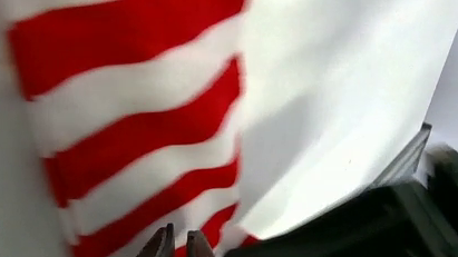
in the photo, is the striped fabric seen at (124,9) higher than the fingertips yes
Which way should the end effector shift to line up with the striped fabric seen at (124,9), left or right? left
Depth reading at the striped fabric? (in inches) 4.3 inches
